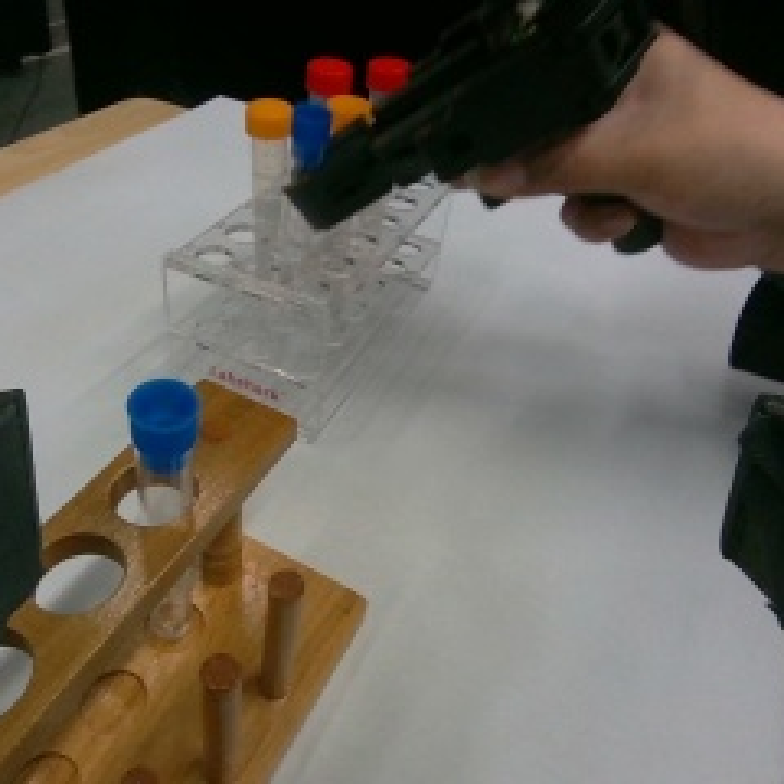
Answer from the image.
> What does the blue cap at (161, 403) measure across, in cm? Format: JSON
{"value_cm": 1.5}
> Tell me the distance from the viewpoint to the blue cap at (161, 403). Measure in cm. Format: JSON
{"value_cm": 16.5}
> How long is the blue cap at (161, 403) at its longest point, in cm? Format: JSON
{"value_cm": 2.1}
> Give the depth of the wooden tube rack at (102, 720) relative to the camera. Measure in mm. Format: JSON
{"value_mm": 211}
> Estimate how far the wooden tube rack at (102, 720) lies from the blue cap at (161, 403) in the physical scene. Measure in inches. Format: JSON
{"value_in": 4.3}
